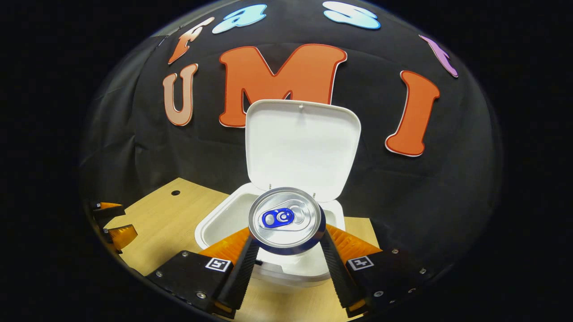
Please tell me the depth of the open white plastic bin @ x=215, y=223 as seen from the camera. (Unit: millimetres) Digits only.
171

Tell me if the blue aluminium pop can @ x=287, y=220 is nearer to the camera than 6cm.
no

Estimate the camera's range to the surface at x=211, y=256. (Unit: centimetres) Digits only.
7.3

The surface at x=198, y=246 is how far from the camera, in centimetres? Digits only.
31.2

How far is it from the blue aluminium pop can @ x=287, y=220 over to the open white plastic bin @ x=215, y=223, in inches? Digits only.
5.2

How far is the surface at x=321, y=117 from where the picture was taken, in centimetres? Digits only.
19.4

